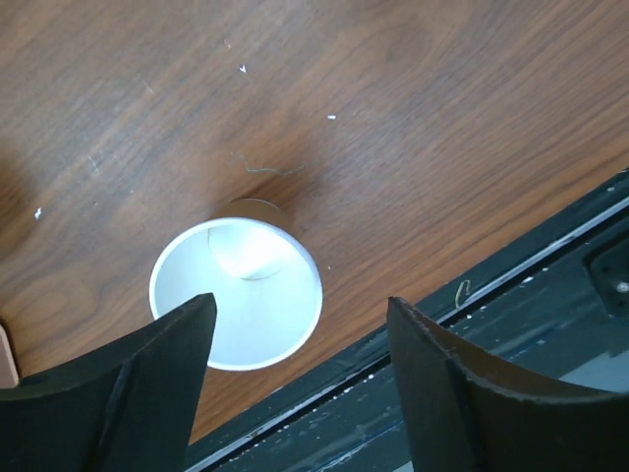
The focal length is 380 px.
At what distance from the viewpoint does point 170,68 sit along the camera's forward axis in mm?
239

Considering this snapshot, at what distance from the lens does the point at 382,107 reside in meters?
0.26

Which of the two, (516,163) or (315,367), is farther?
(315,367)

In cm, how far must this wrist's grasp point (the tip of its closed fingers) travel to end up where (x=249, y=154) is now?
14.7

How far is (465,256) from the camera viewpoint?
30.6 centimetres

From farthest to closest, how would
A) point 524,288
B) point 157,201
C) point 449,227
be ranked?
point 524,288 > point 449,227 > point 157,201

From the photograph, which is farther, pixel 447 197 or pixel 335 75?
pixel 447 197

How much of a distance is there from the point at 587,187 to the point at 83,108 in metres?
0.36

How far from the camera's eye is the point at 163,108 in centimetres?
24.7

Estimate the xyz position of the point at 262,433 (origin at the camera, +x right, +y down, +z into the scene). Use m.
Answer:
(-0.054, 0.180, 0.353)

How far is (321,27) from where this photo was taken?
239 millimetres

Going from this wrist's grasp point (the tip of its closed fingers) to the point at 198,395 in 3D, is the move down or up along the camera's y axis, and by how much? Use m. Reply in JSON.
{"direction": "down", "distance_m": 0.029}

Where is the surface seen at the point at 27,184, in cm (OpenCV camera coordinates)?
(-19.9, -3.7, 25.6)

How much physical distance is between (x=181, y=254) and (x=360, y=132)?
14.3cm

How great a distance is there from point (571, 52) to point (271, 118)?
20.9cm

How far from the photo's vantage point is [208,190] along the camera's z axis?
0.882 feet

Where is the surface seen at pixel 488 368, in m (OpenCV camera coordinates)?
(0.035, 0.027, 0.080)

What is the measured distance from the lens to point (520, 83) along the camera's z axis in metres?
0.26

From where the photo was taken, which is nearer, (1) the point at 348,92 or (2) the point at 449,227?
(1) the point at 348,92

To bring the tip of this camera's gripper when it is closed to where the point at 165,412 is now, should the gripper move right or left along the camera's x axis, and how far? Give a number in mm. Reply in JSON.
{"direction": "left", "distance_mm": 33}

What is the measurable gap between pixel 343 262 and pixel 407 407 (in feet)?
0.60

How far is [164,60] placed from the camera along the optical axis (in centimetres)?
23.7

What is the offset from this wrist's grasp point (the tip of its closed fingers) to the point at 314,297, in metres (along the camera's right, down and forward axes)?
(0.005, 0.006, 0.055)

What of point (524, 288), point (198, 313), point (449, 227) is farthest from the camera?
point (524, 288)

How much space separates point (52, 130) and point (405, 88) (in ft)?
0.77

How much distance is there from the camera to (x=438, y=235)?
29.7cm

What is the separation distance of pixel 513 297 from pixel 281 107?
0.24 m
